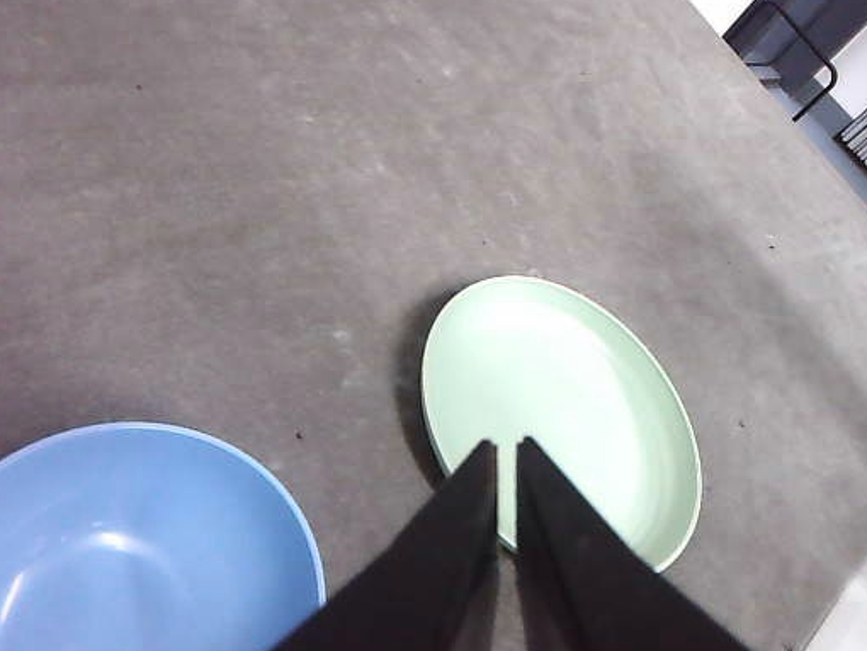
In which lateral direction, left or right, does the bowl located at (124, 556) sit relative to the gripper?
Answer:
It's left for the bowl located at (124, 556).
How far does the TCP still need to travel forward to reach the level of the plate located at (563, 408)? Report lengths in meters. Round it.
Answer:
Approximately 0.33m.
In gripper-forward terms, how far away is the bowl located at (124, 556) from the tips? Report lengths in meters. Round it.
Answer:
0.16m in the pointing direction.
Where's the plate located at (563, 408) relative to the claw, left or right?
Answer:
Right, that's it.
